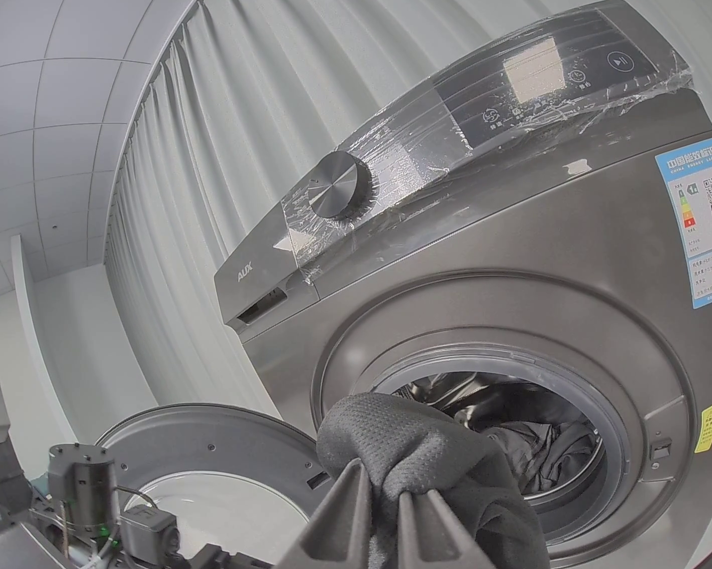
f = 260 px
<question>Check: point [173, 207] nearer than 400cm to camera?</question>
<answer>Yes.</answer>
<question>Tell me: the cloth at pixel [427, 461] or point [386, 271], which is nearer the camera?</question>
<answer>The cloth at pixel [427, 461].</answer>
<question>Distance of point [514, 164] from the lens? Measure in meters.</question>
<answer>0.154m.</answer>
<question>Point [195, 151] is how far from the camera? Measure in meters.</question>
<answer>1.222m.</answer>
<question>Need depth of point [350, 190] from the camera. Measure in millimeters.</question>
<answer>211mm.</answer>
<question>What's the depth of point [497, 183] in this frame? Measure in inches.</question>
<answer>6.4in.</answer>
